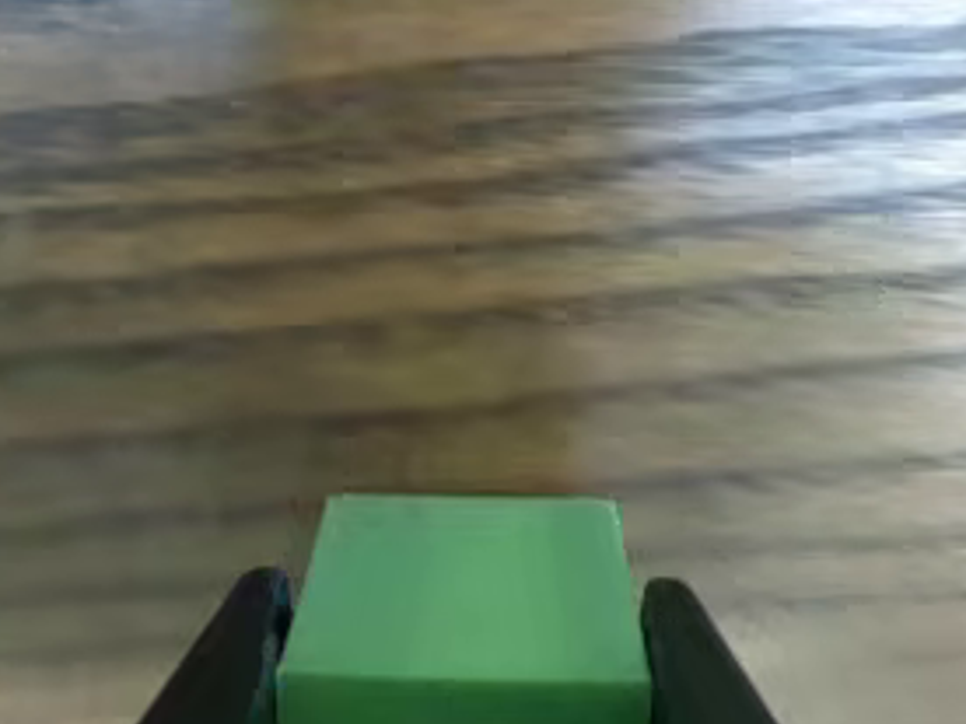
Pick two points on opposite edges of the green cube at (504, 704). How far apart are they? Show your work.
Actual span ≈ 2.5 cm
Edge pixels: (281, 704), (649, 704)
Apparent span = 649 - 281 = 368 px
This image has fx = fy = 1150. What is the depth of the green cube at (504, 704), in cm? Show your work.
Distance from the camera = focal length · actual span / apparent span = 1150 · 2.5 / 368 = 7.8 cm
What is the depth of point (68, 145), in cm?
10.2
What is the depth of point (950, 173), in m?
0.107
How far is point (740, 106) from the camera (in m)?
0.104
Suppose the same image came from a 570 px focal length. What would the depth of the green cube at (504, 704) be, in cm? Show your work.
Distance from the camera = focal length · actual span / apparent span = 570 · 2.5 / 368 = 3.9 cm
